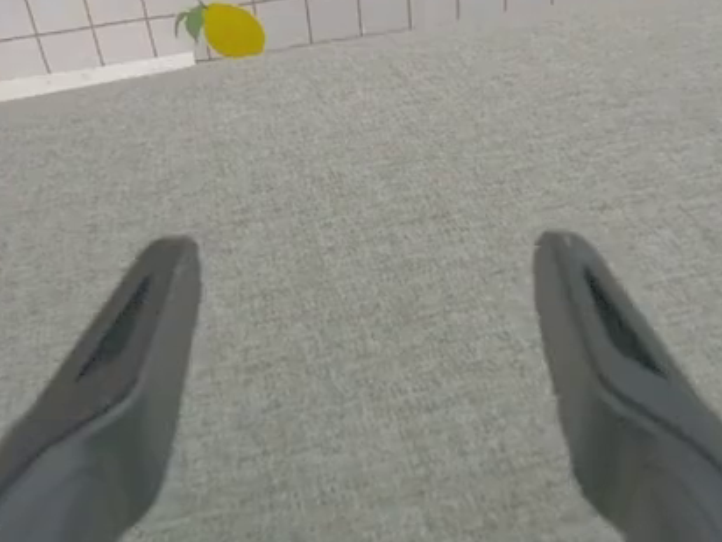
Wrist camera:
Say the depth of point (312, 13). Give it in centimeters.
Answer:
78.9 centimeters
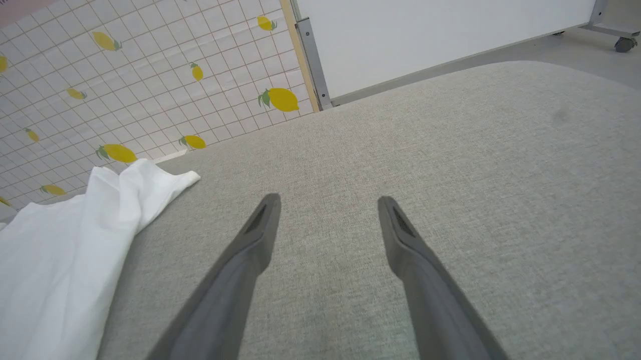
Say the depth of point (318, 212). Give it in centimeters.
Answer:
17.8 centimeters
